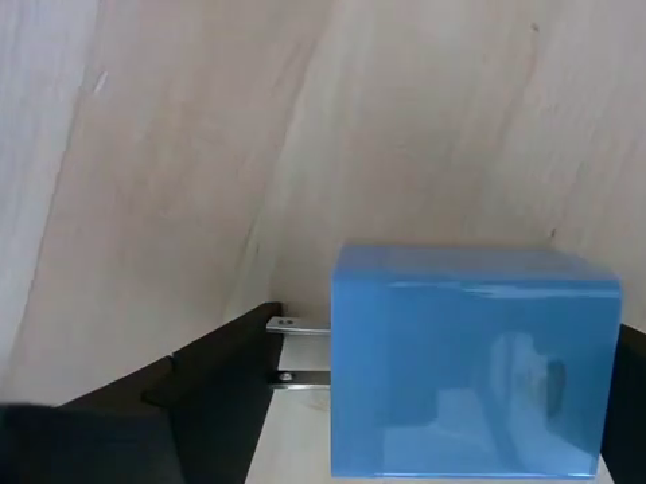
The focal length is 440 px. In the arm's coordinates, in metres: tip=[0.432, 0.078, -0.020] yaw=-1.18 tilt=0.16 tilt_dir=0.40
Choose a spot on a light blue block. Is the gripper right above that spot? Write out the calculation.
Light blue block: at (475, 362)
Going straight down, the gripper lands at: (418, 322)
Gap right in the picture: about 0.007 m
Gap up in the picture: about 0.006 m, after correcting for the viewing angle (in raw pixels, the point is below the landing spot)
Picture right, in the arm's axes = (cos(yaw), sin(yaw)) = (cos(-1.18), sin(-1.18)) = (0.381, -0.925)
Picture up, in the arm's axes = (-sin(yaw), cos(yaw)) = (0.925, 0.381)
Move = gap right * picture right + gap up * picture up = 0.007 * (0.381, -0.925) + 0.006 * (0.925, 0.381) = (0.008, -0.004) m
New position = tip + move = (0.432, 0.078) + (0.008, -0.004) = (0.440, 0.074) m
Distance to move = sqrt(0.008^2 + (-0.004)^2) = 0.009 m
Lined up (within 0.02 m)? 0.009 < 0.02, so yes
